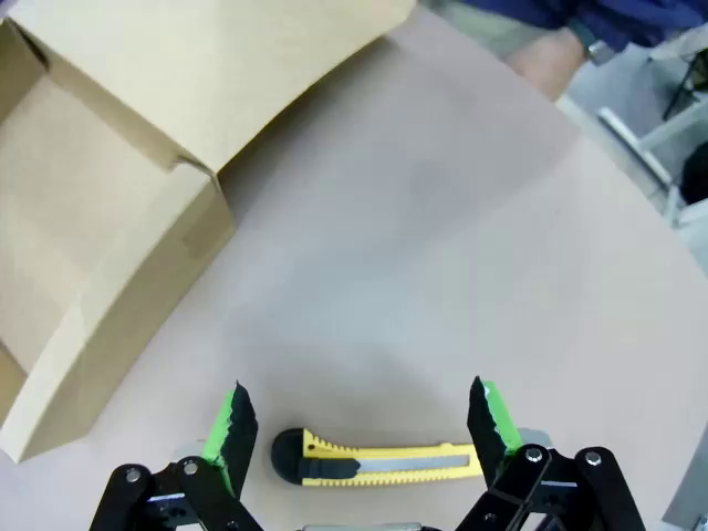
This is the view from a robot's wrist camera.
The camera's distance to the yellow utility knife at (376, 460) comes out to 23 centimetres.
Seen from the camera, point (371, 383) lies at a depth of 25 centimetres.
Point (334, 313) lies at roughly 25 centimetres from the camera.
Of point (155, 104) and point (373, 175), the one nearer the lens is point (155, 104).
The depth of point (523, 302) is 27 centimetres.
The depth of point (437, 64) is 30 centimetres.
